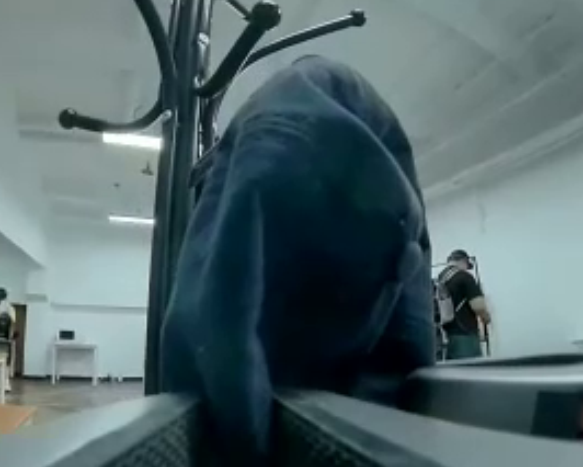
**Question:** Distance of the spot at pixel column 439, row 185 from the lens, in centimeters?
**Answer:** 464.8 centimeters

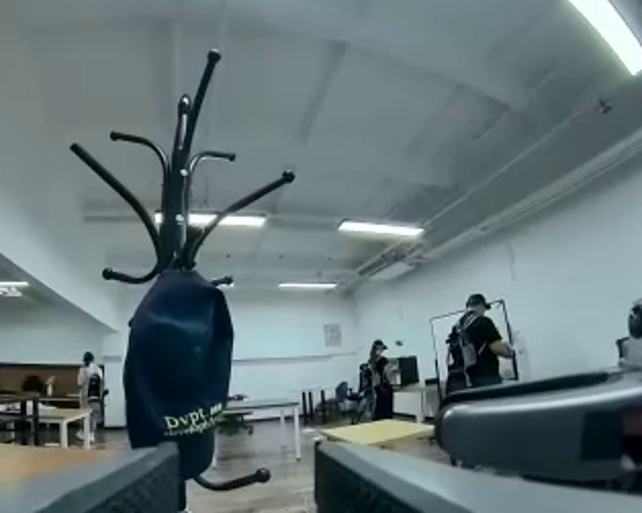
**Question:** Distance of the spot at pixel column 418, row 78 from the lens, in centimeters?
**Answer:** 289.9 centimeters

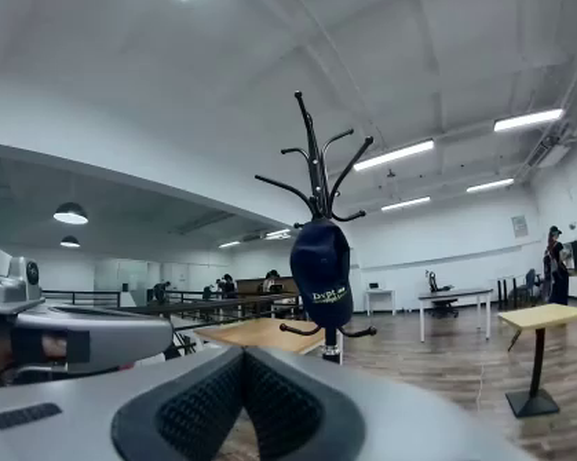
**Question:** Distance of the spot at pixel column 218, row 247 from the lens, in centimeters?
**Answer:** 570.7 centimeters

